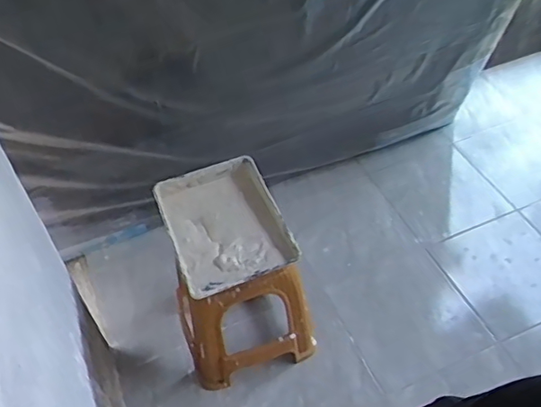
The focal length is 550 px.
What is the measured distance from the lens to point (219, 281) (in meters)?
1.286

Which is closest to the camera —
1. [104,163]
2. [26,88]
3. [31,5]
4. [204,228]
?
[31,5]

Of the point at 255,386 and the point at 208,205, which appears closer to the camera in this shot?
the point at 208,205

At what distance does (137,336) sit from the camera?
1756 millimetres

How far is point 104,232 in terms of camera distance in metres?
1.800

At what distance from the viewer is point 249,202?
1456mm

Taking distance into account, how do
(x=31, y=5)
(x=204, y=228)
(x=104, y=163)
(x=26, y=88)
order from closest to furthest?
1. (x=31, y=5)
2. (x=26, y=88)
3. (x=204, y=228)
4. (x=104, y=163)

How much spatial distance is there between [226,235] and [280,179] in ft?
2.576

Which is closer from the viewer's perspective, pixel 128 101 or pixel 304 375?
pixel 128 101

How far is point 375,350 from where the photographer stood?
5.630 ft

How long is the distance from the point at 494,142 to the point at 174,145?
135.1 cm

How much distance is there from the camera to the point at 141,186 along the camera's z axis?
5.492ft

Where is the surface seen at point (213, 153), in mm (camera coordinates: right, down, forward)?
(-199, -174, 1927)

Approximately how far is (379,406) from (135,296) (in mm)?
852

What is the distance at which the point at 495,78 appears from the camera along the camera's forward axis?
8.223ft

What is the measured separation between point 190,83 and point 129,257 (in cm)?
70.4

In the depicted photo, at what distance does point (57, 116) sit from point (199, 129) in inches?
20.82

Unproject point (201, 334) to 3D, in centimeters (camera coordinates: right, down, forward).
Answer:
(-18.3, 34.8, 147.2)

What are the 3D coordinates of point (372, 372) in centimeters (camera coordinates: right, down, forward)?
(30.6, 50.5, 165.6)

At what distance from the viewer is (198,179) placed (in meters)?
1.508

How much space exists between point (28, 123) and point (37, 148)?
0.451 feet

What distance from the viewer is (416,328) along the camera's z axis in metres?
1.786
